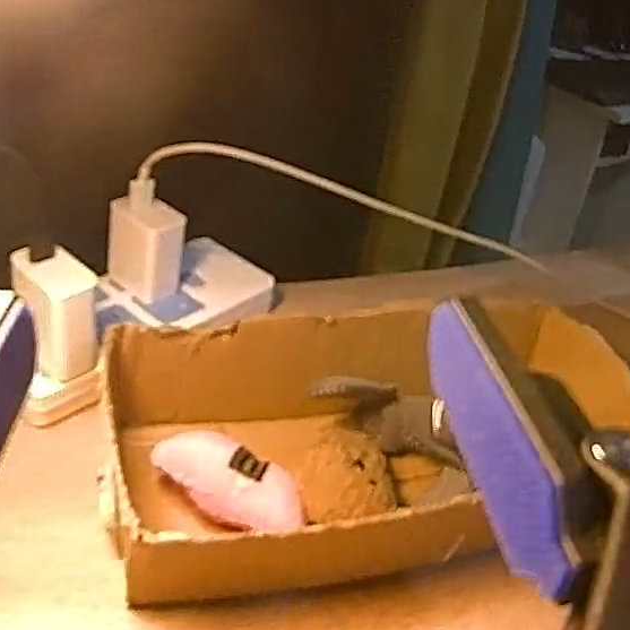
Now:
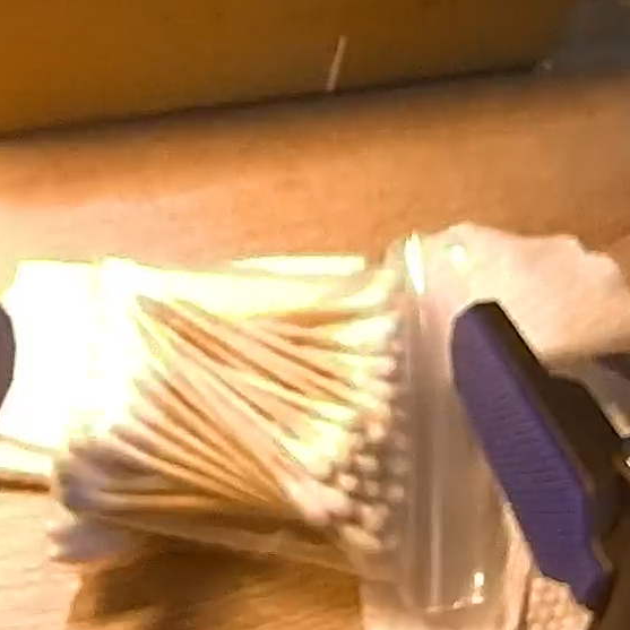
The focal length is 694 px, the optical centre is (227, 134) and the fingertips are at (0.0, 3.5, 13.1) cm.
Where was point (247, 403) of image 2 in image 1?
out of view
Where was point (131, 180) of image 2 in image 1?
out of view
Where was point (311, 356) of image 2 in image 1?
out of view
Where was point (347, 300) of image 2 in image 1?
out of view
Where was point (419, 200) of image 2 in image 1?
out of view
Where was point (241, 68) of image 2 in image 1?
[381, 562]
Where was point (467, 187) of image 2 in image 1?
out of view
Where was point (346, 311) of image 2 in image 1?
out of view
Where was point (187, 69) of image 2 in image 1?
[340, 567]
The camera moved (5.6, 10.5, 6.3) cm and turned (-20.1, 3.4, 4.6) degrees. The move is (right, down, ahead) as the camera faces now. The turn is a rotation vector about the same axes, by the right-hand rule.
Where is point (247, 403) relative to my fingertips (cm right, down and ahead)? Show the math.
Match in image 1: out of view, so can't triangulate
Depth by eye ≈ 13.0 cm
Right of the camera ≈ 0.4 cm
Down from the camera ≈ 5.3 cm
Offset = (right, down, depth) − fingertips = (0.4, 5.3, 13.0) − (0.0, 3.5, 13.1) = (0.4, 1.8, -0.1) cm
If I closed now, would that point be between the fingertips? maybe
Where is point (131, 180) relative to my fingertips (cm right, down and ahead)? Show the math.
Match in image 1: out of view, so can't triangulate
Depth by eye ≈ 22.9 cm
Right of the camera = (x − centre x) × depth ÷ focal length = (131 − 227) × 22.9 ÷ 694 = -3.2 cm
Down from the camera = (y − centre y) × depth ÷ focal length = (180 − 134) × 22.9 ÷ 694 = 1.5 cm
Offset = (right, down, depth) − fingertips = (-3.2, 1.5, 22.9) − (0.0, 3.5, 13.1) = (-3.2, -2.0, 9.8) cm
If I closed now, would that point be between the fingertips? no
